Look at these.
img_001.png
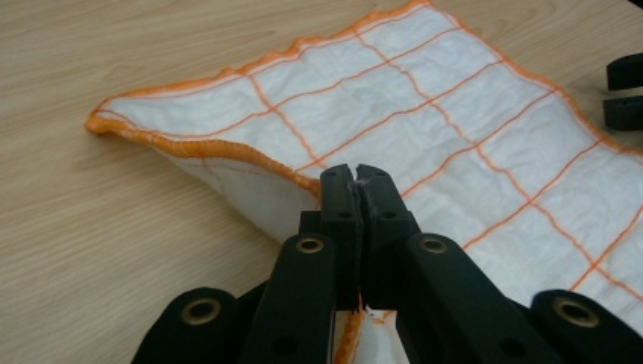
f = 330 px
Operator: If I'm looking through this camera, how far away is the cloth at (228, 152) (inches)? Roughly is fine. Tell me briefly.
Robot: It's roughly 6 inches from the lens.
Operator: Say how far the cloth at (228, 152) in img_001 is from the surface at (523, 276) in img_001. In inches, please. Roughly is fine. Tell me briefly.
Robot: About 6 inches apart.
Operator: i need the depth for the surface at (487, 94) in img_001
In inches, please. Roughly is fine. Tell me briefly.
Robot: Its depth is about 9 inches.
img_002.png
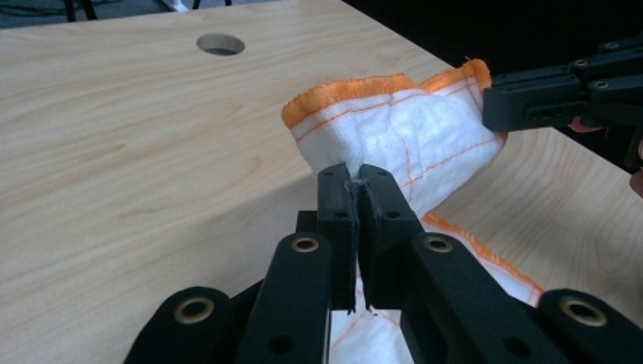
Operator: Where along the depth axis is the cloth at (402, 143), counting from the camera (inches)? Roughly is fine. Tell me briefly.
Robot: 5 inches, roughly.
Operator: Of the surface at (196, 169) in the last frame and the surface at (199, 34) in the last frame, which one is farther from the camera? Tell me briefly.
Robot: It's the surface at (199, 34) in the last frame.
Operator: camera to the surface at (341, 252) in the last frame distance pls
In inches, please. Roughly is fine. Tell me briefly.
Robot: Maybe 3 inches.
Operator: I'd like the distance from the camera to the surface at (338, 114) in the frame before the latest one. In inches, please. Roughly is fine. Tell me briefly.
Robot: 8 inches, roughly.
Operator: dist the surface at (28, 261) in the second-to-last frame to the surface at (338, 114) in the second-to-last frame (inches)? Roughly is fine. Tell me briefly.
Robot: It comes to 6 inches.
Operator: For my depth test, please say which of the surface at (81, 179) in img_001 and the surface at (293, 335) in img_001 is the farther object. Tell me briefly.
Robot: The surface at (81, 179) in img_001 is the farther one.
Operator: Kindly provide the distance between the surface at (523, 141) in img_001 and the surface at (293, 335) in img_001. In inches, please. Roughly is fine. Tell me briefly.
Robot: It comes to 8 inches.
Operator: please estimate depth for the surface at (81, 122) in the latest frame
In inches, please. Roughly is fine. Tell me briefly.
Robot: The camera is 9 inches from the surface at (81, 122) in the latest frame.
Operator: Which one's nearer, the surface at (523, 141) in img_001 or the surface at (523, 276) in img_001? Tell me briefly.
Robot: Closer: the surface at (523, 276) in img_001
